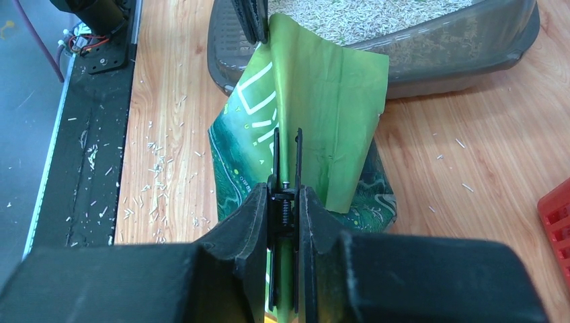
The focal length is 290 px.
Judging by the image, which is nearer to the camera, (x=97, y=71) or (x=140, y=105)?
(x=140, y=105)

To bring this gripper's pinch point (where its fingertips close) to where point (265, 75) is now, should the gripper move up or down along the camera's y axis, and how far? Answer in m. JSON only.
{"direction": "up", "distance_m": 0.075}

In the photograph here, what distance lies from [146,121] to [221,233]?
1.284 feet

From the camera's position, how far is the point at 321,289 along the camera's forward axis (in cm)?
5.0

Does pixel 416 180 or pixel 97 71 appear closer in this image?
pixel 416 180

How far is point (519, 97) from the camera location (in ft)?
1.054

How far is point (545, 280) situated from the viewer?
0.255 m

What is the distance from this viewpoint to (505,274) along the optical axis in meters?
0.032

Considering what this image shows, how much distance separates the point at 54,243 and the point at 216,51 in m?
0.324

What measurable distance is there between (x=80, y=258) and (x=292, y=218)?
0.364ft

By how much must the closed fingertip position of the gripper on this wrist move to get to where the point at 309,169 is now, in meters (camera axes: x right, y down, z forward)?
(0.024, -0.012, 0.044)

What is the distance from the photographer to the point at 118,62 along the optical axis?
47.2 cm

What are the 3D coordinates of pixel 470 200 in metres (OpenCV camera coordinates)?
(0.192, 0.041, 0.293)

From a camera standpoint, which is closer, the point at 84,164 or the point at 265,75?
the point at 265,75

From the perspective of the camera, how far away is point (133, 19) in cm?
51.9

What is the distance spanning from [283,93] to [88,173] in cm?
36.3

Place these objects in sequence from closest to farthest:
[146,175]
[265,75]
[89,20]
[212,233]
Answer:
[212,233] → [265,75] → [146,175] → [89,20]

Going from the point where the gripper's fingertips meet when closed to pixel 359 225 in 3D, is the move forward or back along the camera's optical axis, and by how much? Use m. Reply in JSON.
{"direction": "forward", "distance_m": 0.054}

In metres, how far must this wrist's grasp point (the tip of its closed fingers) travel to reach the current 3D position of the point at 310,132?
0.065

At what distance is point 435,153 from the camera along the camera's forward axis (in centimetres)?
31.8

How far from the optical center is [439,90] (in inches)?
12.60

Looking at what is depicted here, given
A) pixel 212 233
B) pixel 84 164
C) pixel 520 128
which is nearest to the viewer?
pixel 212 233

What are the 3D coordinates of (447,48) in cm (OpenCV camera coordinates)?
(15.2, -10.2, 26.3)

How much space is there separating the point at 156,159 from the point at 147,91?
0.409ft

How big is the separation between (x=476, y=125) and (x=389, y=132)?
9.4 cm

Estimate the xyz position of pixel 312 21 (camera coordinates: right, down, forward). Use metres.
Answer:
(0.043, -0.199, 0.415)

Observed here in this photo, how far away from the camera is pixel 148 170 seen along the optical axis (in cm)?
38.9
